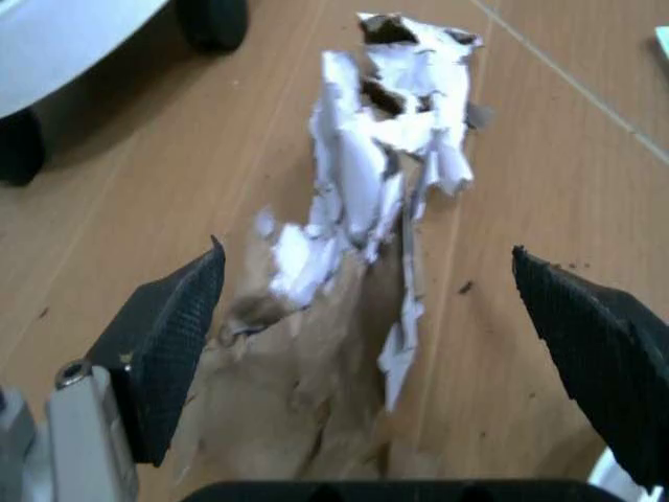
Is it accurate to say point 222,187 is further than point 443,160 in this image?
Yes

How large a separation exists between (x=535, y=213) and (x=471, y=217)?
0.031 metres

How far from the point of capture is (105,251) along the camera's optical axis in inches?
10.27

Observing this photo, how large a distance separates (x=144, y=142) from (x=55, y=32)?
8.7cm

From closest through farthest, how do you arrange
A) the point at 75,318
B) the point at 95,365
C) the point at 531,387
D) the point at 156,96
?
1. the point at 95,365
2. the point at 531,387
3. the point at 75,318
4. the point at 156,96

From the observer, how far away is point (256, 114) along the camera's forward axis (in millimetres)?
271

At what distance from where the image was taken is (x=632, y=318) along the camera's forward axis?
0.078 meters

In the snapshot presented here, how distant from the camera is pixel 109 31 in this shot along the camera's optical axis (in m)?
0.237

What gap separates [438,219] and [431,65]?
0.062 m

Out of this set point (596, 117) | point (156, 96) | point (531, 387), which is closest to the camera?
point (531, 387)

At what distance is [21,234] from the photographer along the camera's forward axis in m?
0.303

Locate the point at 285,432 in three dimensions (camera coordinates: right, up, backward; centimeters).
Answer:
(-2.3, -6.5, -16.4)

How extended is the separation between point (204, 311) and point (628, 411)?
11.1 centimetres

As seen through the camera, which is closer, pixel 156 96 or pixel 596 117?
pixel 596 117

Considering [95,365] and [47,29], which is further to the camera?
[47,29]

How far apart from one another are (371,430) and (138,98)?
33.1 cm

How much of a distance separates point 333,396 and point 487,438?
0.225 feet

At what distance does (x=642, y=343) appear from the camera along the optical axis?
7.1cm

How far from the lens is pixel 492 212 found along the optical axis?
0.182 m

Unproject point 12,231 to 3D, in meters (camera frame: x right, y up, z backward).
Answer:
(-0.301, 0.017, -0.310)

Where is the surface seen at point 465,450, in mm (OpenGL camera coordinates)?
(57, -63, -144)

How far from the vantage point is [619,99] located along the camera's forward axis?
18.5 cm

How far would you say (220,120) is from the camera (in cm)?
28.2
